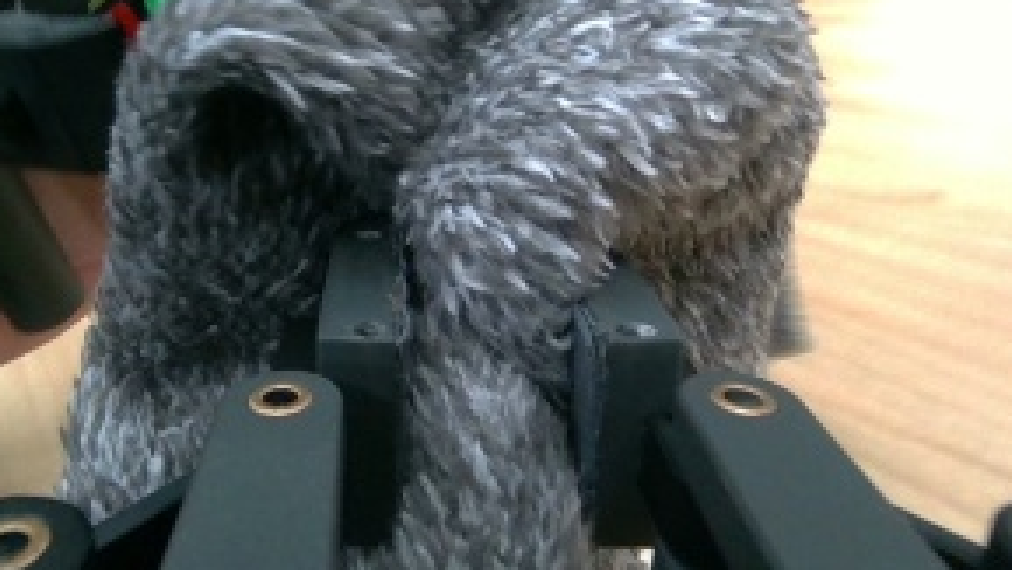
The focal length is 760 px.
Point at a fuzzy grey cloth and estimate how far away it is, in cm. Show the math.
Location: (491, 54)
Opposite edges: (113, 155), (769, 316)
Apparent size = sqrt((769 - 113)^2 + (316 - 155)^2) = 675 px
Real size: about 8.3 cm
Distance = focal length * real size / apparent size = 760 * 8.3 / 675 = 9.3 cm
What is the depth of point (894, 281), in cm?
24.0
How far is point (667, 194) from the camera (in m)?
0.08
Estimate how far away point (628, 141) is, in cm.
8.0
